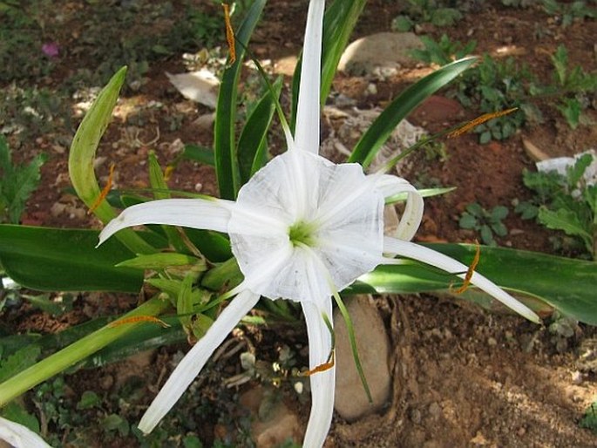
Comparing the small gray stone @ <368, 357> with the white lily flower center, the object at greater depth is the small gray stone.
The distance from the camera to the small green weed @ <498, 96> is 797mm.
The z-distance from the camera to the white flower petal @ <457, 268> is 495mm.
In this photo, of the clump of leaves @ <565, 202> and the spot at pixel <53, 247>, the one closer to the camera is the spot at pixel <53, 247>.
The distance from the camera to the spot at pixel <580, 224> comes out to 694mm.
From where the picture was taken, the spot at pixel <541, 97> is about 816mm away.
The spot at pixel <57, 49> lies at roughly 914mm from the camera.
